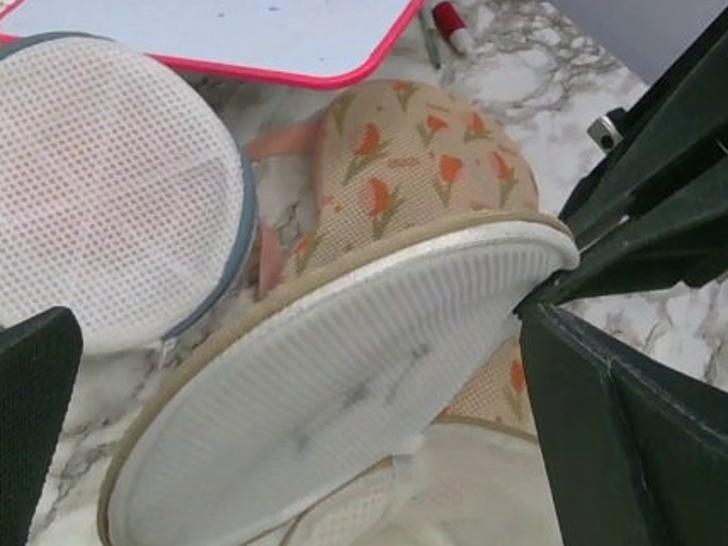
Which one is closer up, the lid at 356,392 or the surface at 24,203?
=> The lid at 356,392.
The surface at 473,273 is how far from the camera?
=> 198 mm.
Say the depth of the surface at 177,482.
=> 201 mm.
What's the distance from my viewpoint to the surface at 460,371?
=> 273 mm.
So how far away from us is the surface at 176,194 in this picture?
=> 377 mm.
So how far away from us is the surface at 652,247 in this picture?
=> 255 mm.
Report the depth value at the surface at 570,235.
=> 222 mm.
